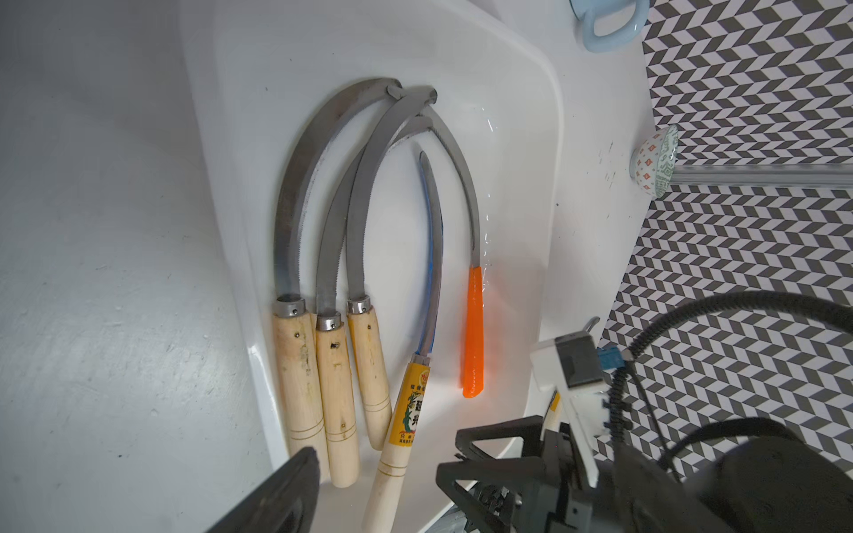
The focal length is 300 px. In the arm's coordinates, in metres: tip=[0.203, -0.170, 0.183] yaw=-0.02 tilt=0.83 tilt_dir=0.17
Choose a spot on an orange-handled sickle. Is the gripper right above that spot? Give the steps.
Orange-handled sickle: at (473, 333)
Where the gripper would land: (275, 309)
Offset right in the image ≈ 0.187 m
Offset up in the image ≈ -0.081 m
Image right, in the arm's axes = (cos(yaw), sin(yaw)) = (cos(-0.02), sin(-0.02)) = (1.000, -0.020)
Image up, in the arm's axes = (-sin(yaw), cos(yaw)) = (0.020, 1.000)
Move = offset right × image right + offset up × image up = 0.187 × (1.000, -0.020) + (-0.081) × (0.020, 1.000) = (0.185, -0.085) m
Goal = tip + move = (0.203, -0.170) + (0.185, -0.085) = (0.388, -0.255) m
Length of the move = √(0.185² + (-0.085)²) = 0.204 m
Lined up (within 0.02 m)? 0.204 ≥ 0.02, so no
